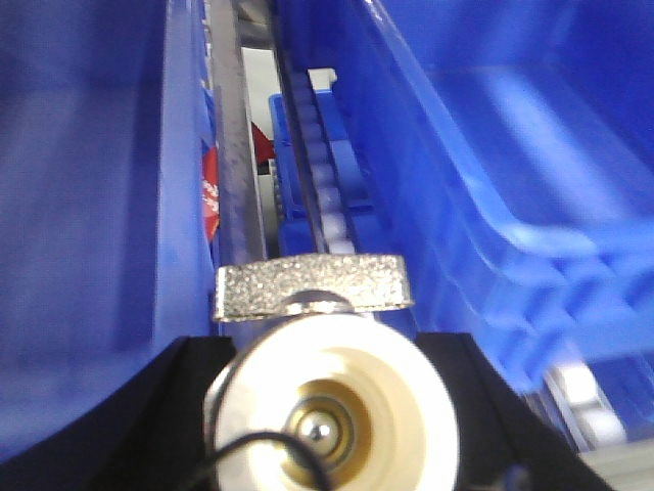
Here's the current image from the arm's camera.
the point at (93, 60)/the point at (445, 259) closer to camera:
The point at (445, 259).
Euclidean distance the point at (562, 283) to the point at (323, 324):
20 centimeters.
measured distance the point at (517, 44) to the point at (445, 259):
45 centimeters.
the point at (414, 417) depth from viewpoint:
8 centimeters.
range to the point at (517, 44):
65 centimeters.
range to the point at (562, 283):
26 centimeters.
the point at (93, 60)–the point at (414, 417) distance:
58 centimeters.
